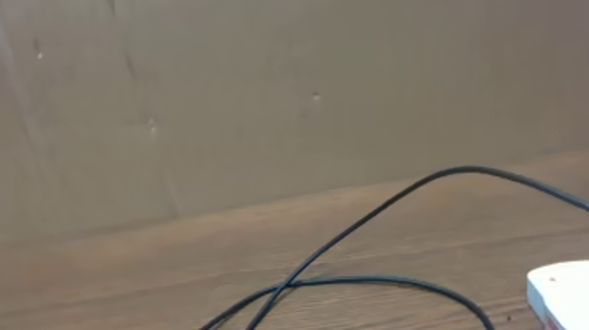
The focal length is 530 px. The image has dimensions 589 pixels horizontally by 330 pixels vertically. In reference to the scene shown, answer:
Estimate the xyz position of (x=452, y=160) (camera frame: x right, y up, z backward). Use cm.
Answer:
(18.1, 0.3, -62.4)

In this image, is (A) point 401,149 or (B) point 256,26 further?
(A) point 401,149

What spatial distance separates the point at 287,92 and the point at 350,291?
0.253 meters

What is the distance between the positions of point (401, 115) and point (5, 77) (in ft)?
1.485

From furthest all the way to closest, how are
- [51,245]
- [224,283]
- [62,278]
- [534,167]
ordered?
[51,245], [534,167], [62,278], [224,283]

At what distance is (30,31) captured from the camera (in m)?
0.584

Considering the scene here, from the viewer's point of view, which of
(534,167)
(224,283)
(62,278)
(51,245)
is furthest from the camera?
(51,245)

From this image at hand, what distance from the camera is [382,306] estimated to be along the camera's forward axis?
41.2 centimetres

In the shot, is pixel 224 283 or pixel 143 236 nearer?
pixel 224 283

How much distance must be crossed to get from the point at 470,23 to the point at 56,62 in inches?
17.76

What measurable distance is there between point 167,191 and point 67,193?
12.7 centimetres

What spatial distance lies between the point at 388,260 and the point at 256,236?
0.156 meters

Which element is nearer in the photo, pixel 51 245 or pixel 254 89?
pixel 254 89

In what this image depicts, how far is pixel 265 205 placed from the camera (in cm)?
63.5

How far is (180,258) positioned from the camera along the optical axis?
547mm

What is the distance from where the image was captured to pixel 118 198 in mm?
647

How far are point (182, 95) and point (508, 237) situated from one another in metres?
0.370

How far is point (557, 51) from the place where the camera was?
583 millimetres

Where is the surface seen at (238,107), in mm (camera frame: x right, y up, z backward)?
(-65, 65, -608)

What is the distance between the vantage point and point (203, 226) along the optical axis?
0.615 m

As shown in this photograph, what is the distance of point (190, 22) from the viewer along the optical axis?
1.897 ft

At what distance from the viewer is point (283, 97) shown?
0.603 metres

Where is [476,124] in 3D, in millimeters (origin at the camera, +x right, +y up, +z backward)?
(203, 43, -610)
